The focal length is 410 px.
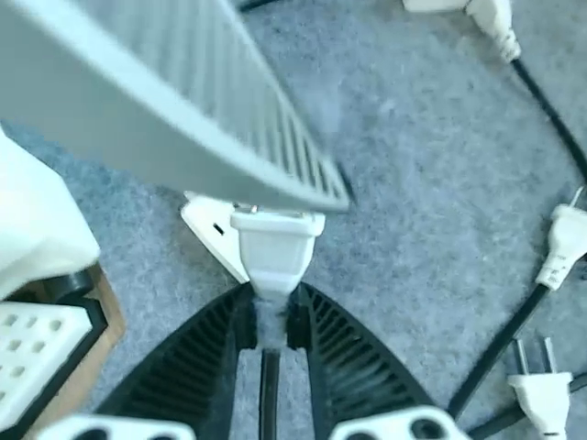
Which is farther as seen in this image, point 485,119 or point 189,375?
point 485,119

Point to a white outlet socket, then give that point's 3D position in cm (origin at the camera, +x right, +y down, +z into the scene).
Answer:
(213, 234), at (-3.8, 0.6, 17.6)

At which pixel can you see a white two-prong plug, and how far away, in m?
(276, 250), 0.109 m

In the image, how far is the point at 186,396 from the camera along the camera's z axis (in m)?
0.084

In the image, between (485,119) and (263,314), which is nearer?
(263,314)

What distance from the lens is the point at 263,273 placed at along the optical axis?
4.49 inches

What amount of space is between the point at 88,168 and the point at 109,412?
149 mm

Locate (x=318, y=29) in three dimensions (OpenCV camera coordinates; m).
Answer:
(0.008, -0.102, 0.222)

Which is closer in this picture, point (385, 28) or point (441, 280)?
point (441, 280)

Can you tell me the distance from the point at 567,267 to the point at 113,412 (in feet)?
0.638

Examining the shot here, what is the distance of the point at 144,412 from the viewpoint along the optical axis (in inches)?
3.10

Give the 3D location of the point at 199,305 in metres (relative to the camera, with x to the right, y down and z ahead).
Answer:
(-0.046, 0.038, 0.185)

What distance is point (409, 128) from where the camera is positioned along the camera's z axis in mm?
212

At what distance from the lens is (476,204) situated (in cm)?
20.4

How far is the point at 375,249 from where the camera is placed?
0.641 ft

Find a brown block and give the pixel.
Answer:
(94, 363)

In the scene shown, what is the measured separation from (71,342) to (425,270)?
156mm

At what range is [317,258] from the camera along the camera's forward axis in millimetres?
193

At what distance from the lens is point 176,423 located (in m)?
0.077

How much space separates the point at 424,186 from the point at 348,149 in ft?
0.136
